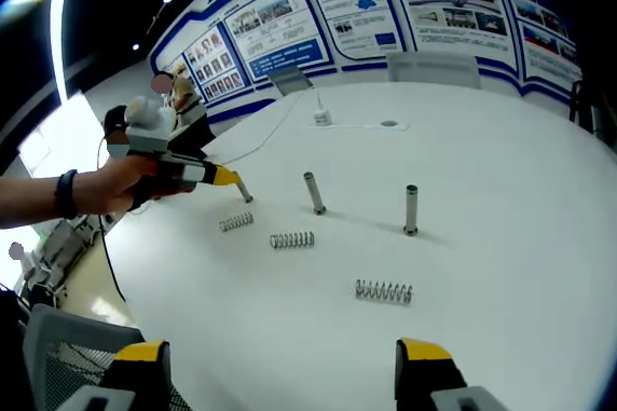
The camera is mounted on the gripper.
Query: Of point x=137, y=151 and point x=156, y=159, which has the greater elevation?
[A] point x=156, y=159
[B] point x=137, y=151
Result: [B]
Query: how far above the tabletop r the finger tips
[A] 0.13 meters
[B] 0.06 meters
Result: [B]
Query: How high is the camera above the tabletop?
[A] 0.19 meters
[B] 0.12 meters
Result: [A]
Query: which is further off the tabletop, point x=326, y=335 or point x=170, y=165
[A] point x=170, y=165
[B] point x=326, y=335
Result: [A]
